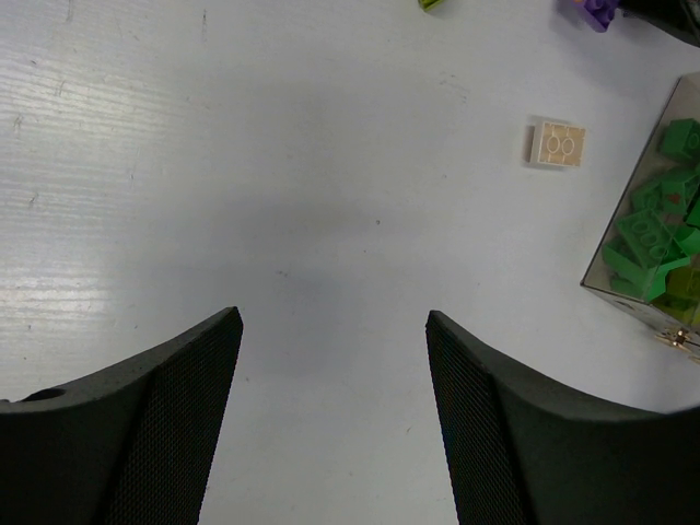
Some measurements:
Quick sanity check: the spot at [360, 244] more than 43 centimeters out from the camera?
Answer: No
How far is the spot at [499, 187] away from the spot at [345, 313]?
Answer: Roughly 15.9 centimeters in a straight line.
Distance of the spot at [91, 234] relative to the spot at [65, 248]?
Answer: I get 1.5 centimeters.
